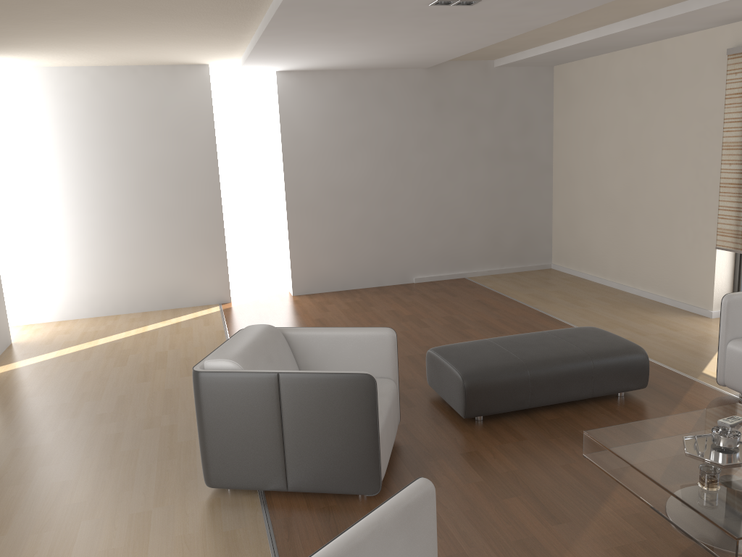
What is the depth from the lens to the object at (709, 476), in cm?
251.1
